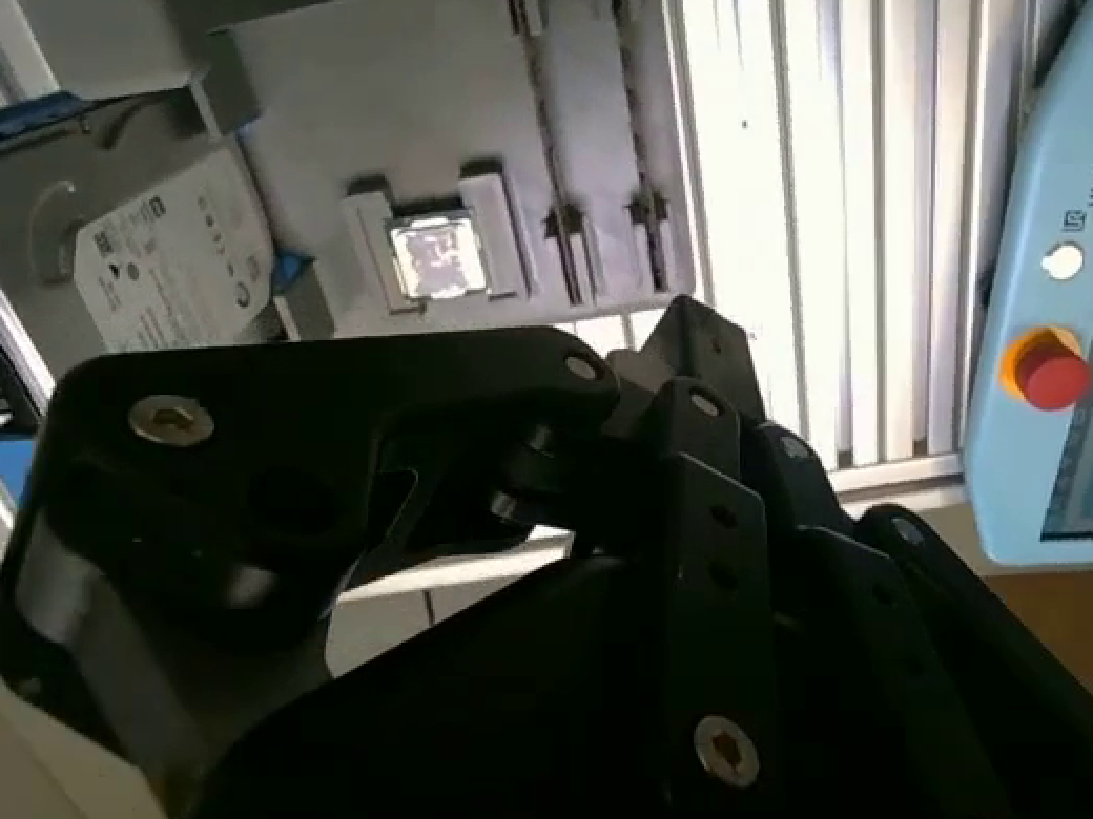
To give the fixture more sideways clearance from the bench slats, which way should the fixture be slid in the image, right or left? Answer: Left
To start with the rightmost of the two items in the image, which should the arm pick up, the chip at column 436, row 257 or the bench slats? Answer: The bench slats
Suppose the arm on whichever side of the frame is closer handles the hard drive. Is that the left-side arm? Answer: Yes
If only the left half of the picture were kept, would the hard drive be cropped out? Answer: No
